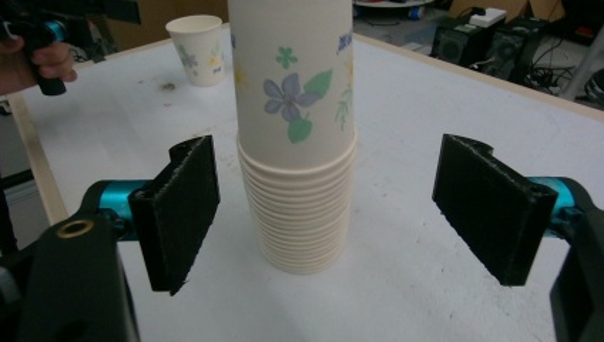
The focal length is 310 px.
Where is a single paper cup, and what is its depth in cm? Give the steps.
Location: (195, 47)
Edge pixels: (177, 52), (222, 49)
Apparent span = √((222 - 177)² + (52 - 49)²) = 45 px
Real span ≈ 6.1 cm
Distance = focal length · real span / apparent span = 310 · 6.1 / 45 = 42.0 cm
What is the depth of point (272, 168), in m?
0.161
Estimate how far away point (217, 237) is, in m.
0.252
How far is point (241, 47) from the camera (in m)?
0.131
